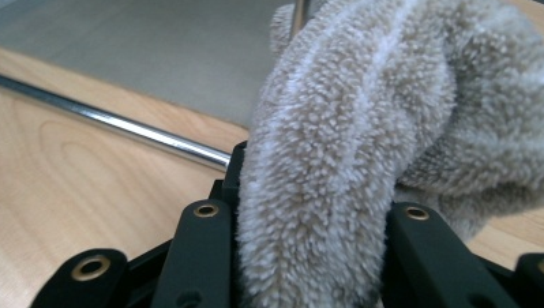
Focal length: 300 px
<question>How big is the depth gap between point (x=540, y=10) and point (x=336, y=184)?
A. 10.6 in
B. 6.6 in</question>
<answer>A</answer>
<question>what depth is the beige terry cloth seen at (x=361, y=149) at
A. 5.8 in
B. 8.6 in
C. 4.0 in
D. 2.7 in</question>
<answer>D</answer>
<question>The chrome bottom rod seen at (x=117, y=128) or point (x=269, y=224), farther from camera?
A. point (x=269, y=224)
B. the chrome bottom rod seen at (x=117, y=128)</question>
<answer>B</answer>
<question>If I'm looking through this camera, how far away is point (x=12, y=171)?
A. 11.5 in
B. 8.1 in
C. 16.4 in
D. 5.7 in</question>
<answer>D</answer>
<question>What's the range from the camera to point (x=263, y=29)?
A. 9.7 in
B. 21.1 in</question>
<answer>A</answer>
